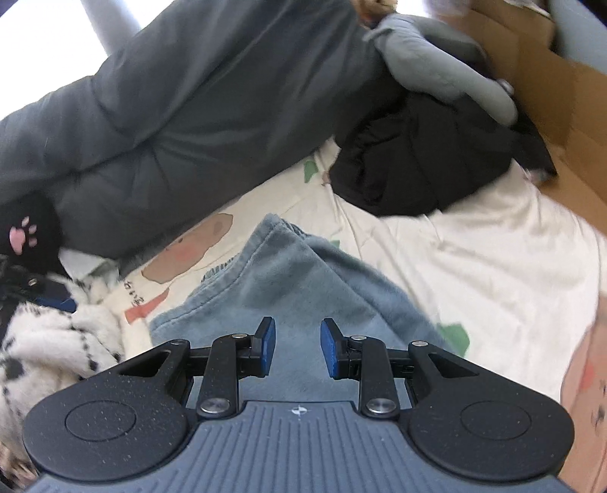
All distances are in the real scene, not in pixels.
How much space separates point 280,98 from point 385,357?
47.9 cm

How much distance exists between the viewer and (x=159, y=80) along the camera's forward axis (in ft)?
1.26

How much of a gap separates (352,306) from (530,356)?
0.678 feet

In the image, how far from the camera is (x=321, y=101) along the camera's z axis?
43.6 cm

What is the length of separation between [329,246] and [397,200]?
0.466 feet

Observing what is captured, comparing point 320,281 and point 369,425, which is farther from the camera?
point 320,281

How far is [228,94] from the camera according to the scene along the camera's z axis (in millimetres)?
424

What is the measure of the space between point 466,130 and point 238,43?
0.39 meters

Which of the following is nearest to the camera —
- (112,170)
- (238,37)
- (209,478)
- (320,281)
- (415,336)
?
(209,478)

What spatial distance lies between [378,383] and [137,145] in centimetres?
55.7

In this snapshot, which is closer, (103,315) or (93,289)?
(103,315)

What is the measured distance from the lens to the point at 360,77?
410 mm

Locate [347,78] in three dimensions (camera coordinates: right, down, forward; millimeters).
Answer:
(80, -306, 412)

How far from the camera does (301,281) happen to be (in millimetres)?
280

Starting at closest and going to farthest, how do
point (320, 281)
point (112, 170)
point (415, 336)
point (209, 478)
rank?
point (209, 478) → point (415, 336) → point (320, 281) → point (112, 170)

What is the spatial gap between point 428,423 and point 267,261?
0.25 meters

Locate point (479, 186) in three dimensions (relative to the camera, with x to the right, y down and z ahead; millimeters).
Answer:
(242, -95, 319)

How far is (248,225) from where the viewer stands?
1.551ft

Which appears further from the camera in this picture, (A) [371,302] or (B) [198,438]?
(A) [371,302]

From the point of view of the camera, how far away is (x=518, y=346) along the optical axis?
22.0cm

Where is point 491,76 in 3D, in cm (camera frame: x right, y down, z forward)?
(40.2, -37.9, 40.2)

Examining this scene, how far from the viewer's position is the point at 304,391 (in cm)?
26.5

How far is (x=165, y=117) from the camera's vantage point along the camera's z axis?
42.4 centimetres
